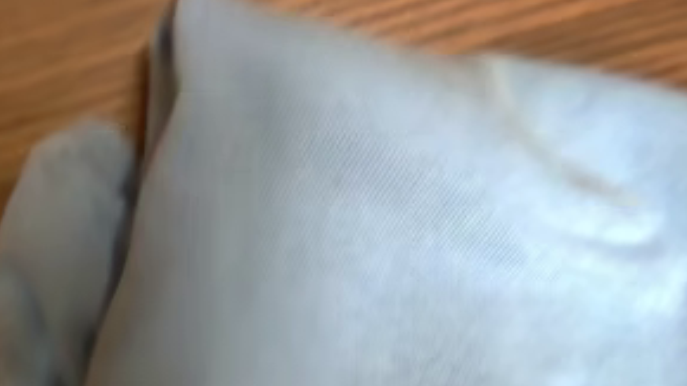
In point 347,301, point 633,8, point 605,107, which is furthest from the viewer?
point 633,8

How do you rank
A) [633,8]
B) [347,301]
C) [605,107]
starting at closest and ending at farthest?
[347,301], [605,107], [633,8]

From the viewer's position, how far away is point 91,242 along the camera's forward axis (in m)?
0.158

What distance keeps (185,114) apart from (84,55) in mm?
31

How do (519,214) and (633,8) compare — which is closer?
(519,214)

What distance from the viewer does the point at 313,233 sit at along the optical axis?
148 millimetres

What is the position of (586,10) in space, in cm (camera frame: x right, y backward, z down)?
(5.2, -18.9, -4.0)

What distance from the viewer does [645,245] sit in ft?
0.551

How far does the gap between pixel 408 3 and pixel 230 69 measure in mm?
48

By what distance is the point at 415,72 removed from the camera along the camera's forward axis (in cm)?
16.1

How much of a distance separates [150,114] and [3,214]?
0.038 meters

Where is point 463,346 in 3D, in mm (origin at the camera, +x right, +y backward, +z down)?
(22, -155, 30)

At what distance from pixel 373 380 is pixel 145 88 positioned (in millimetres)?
78

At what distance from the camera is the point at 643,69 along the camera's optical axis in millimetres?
190

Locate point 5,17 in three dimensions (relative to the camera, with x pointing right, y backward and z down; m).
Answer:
(-0.073, -0.160, -0.039)

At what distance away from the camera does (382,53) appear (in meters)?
0.163

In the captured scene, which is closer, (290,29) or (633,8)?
(290,29)

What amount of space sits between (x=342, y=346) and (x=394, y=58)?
5.9cm

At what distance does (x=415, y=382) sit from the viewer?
0.497 feet

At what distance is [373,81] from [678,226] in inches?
2.73

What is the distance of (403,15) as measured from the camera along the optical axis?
0.180m

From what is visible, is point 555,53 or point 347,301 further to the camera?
point 555,53

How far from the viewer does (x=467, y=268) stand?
15.5 centimetres
